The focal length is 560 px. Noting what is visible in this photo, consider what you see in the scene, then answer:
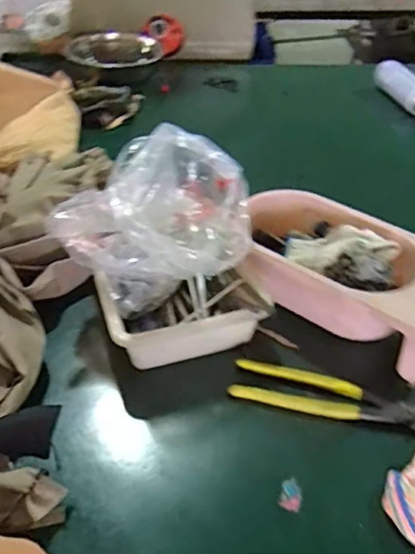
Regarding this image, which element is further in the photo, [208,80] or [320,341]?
[208,80]

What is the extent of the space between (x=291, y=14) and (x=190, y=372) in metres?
2.086

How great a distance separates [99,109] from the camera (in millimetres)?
1075

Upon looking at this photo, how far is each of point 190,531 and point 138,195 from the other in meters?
0.324

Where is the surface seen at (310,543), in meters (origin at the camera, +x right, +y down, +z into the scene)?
(0.089, 0.230, 0.481)

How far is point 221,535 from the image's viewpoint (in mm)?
501

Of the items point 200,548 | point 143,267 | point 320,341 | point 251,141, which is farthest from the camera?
point 251,141

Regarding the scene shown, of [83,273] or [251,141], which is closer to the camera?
[83,273]

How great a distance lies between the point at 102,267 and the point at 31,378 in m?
0.140

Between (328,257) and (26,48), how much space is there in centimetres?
126.8

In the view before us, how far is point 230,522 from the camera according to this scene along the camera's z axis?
511mm

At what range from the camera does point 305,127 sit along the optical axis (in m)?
1.052

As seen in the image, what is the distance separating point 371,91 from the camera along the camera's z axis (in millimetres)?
1177

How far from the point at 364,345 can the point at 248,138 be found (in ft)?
1.541

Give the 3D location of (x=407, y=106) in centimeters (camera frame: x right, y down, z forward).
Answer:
(40.2, -34.1, 111.3)

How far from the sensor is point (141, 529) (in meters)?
0.508

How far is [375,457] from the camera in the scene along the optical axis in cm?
54.2

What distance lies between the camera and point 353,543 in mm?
480

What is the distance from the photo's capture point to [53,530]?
1.616 feet

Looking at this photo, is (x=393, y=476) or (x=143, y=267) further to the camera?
(x=143, y=267)

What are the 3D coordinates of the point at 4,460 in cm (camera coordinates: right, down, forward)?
(-18.2, 16.4, 50.3)

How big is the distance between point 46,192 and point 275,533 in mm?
490

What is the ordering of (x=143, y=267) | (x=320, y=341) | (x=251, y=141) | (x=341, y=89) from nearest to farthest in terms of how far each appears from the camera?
(x=143, y=267) < (x=320, y=341) < (x=251, y=141) < (x=341, y=89)
